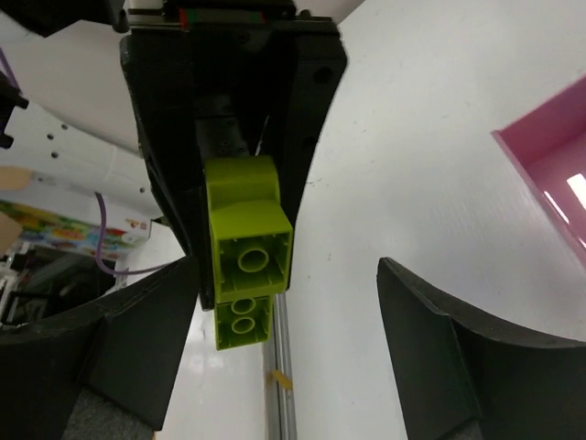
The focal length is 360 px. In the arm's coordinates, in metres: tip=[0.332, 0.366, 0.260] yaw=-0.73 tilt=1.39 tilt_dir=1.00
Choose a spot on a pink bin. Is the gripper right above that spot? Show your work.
Pink bin: pixel (549, 156)
Going straight down, the gripper lands at: (481, 332)
Gap right in the picture ~ 0.089 m
Gap up in the picture ~ 0.137 m
Picture right, in the arm's axes = (cos(yaw), sin(yaw)) = (cos(-0.73), sin(-0.73)) = (0.745, -0.667)
Picture up, in the arm's axes = (-sin(yaw), cos(yaw)) = (0.667, 0.745)
Move = gap right * picture right + gap up * picture up = 0.089 * (0.745, -0.667) + 0.137 * (0.667, 0.745) = (0.158, 0.043) m
Target = tip + move = (0.332, 0.366) + (0.158, 0.043) = (0.490, 0.409) m
Distance to move = sqrt(0.158**2 + 0.043**2) = 0.164 m
Lined up (within 0.02 m)? 0.164 >= 0.02, so no
